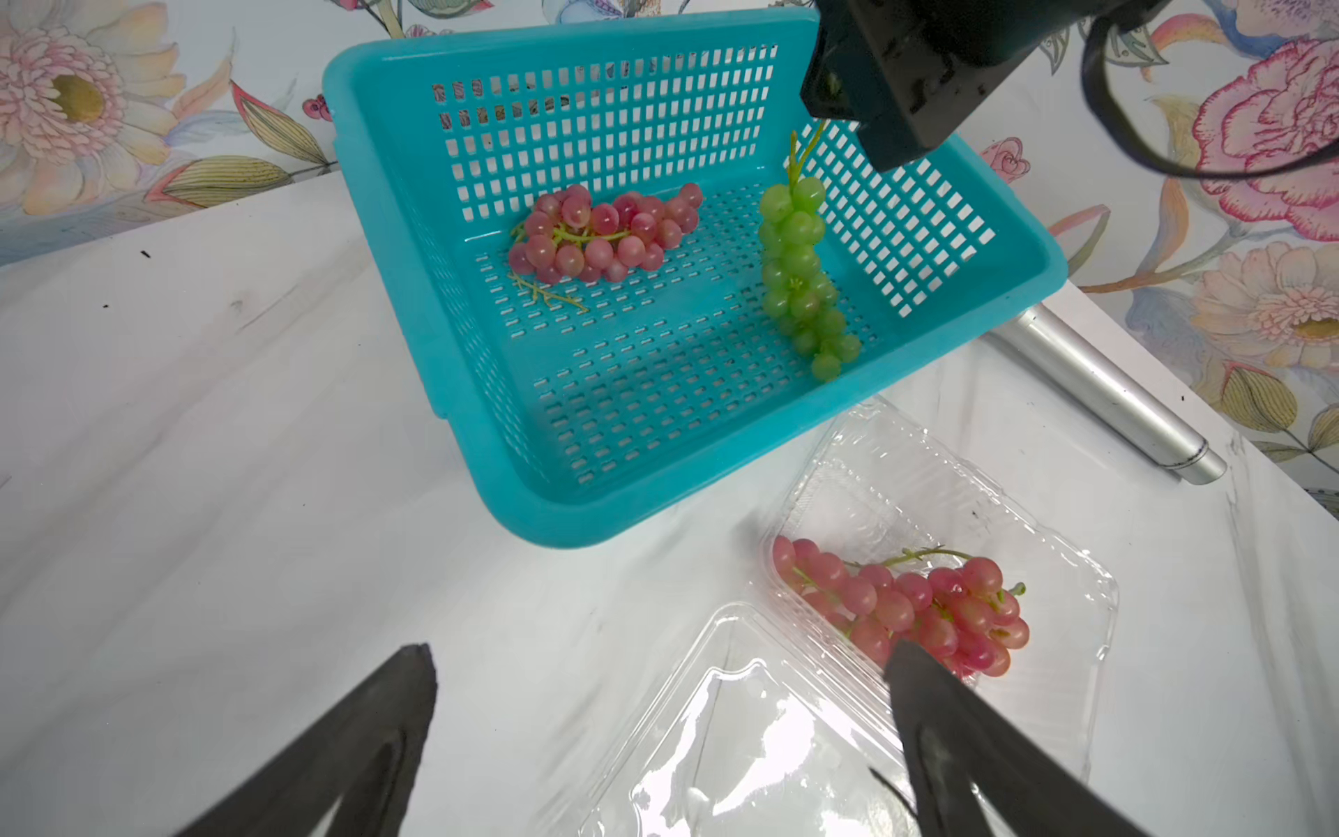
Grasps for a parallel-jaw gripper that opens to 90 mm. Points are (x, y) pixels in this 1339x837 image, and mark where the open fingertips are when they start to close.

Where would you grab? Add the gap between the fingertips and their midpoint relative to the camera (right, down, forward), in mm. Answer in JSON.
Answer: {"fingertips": [[880, 557], [888, 661]], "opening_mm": 51, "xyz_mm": [124, 104, 263]}

